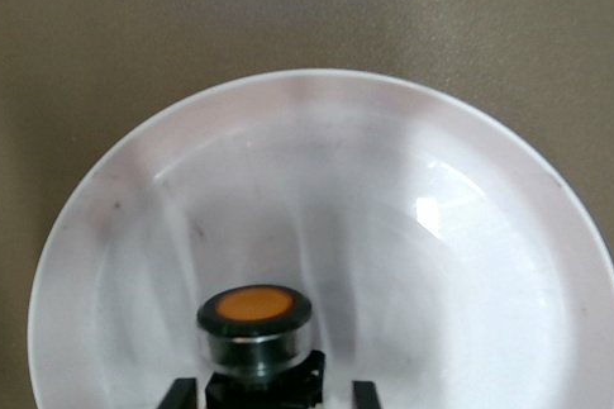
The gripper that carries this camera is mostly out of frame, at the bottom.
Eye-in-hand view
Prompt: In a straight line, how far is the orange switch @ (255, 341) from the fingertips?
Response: around 4.1 centimetres

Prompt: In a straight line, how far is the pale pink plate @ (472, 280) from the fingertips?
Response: around 7.7 centimetres

